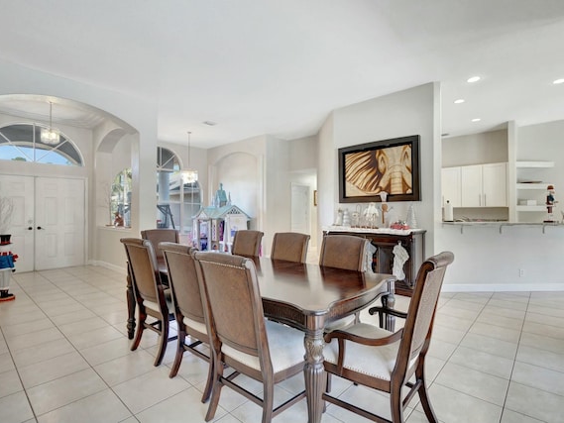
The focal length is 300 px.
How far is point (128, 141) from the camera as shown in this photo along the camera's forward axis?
22.7 ft

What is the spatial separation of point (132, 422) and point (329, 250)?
1809mm

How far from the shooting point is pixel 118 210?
6.79 m

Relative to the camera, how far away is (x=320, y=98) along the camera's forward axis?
4.75 meters

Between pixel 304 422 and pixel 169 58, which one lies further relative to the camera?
pixel 169 58

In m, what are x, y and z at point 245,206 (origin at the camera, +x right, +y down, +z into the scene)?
(-0.92, -0.12, 7.60)

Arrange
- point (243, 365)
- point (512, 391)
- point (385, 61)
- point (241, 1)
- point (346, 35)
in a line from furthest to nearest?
point (385, 61) > point (346, 35) > point (241, 1) > point (512, 391) > point (243, 365)

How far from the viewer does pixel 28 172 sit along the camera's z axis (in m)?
5.65

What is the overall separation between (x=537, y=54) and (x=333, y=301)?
3930 mm

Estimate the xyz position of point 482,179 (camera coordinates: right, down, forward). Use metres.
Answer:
(4.17, -0.66, 6.40)

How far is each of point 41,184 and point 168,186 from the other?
270 cm

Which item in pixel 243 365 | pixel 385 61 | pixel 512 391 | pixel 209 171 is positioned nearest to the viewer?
pixel 243 365

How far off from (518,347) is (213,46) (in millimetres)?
4057

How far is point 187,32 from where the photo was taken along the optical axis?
296 cm

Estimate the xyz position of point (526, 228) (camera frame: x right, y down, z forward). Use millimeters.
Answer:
(3512, 242, 4417)

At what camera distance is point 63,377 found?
7.03 ft

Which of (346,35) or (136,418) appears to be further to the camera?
(346,35)

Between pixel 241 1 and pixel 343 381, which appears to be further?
pixel 241 1

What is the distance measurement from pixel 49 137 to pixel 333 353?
5566 mm

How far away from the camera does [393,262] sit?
4.25m

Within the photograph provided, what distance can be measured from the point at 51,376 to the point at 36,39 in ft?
10.5

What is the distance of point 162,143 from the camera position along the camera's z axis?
752 cm

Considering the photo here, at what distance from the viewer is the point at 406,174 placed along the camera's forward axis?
14.5ft
